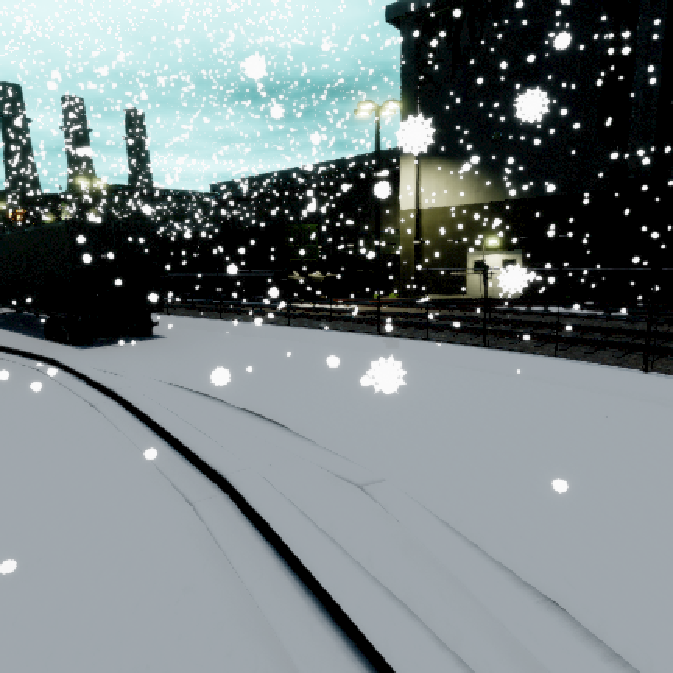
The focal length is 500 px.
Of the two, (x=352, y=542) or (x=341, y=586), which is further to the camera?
(x=352, y=542)

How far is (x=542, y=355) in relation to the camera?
1244cm

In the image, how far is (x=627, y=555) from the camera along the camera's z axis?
3.94 meters

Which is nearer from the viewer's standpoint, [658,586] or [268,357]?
[658,586]

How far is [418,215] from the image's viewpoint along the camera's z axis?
2950 cm

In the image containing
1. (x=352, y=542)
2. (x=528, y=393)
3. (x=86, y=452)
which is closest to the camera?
(x=352, y=542)

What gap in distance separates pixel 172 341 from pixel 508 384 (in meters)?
10.2

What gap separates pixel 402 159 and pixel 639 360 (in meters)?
21.1

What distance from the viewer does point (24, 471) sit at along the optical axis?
6415 mm

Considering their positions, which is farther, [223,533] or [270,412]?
[270,412]

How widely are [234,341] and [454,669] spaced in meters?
12.7

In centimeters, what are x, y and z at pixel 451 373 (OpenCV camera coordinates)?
(231, 76, 1017)

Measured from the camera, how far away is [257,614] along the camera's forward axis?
3668 mm

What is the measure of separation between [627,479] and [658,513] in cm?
71

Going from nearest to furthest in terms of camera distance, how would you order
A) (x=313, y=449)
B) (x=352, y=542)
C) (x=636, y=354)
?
1. (x=352, y=542)
2. (x=313, y=449)
3. (x=636, y=354)

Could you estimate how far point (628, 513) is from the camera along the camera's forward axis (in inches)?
180

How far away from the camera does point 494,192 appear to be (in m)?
26.6

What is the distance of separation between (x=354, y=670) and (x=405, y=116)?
29.7 meters

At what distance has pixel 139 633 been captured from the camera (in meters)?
3.49

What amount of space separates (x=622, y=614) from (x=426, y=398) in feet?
17.1

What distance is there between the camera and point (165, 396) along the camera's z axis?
8.99 meters

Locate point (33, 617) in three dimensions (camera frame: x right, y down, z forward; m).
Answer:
(-2.34, 2.17, 3.67)

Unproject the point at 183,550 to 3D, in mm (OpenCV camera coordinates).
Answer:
(-1437, 2007, 4527)
